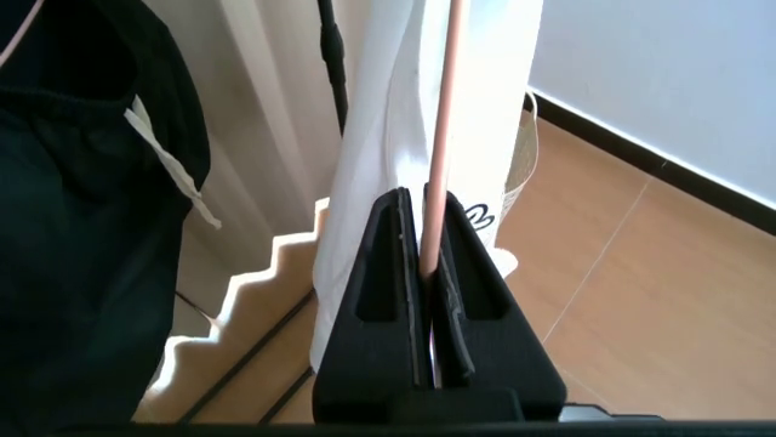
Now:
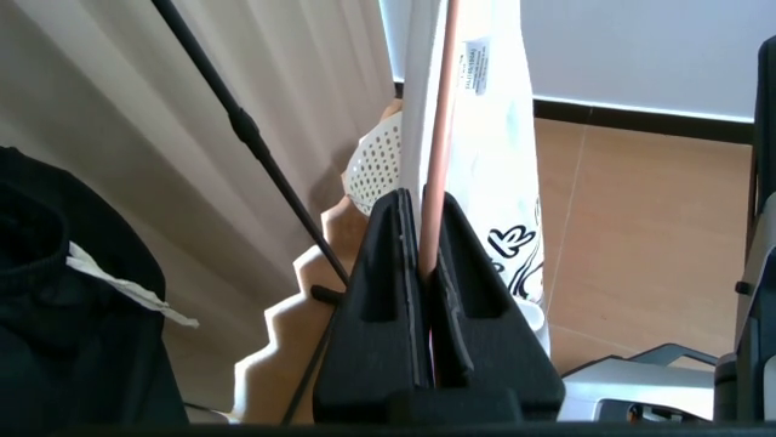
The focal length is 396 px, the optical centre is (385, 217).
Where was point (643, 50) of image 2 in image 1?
[750, 120]
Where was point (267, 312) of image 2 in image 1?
[277, 239]
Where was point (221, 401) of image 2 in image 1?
[209, 304]
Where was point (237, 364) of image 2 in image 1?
[234, 277]
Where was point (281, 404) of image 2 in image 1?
[260, 329]
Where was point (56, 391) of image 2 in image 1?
[76, 231]
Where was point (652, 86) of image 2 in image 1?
[741, 161]
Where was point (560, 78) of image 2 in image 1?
[648, 119]
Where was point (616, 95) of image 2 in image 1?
[698, 157]
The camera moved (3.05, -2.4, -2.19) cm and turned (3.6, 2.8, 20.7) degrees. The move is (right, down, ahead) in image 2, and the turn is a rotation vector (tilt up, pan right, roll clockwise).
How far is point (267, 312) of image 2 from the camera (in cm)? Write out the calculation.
In image 1: (277, 239)
Lens distortion: small
Corrected for the turn = (277, 239) rotated by (-3.6, -2.8, -20.7) degrees = (275, 305)
Shift in x = 275 - 267 = 8 px, too small to triangulate
Estimated depth ~ 121.6 cm
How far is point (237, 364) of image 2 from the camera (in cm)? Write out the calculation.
In image 1: (234, 277)
Lens distortion: small
Corrected for the turn = (234, 277) rotated by (-3.6, -2.8, -20.7) degrees = (246, 359)
Shift in x = 246 - 237 = 9 px, too small to triangulate
Estimated depth ~ 113.9 cm
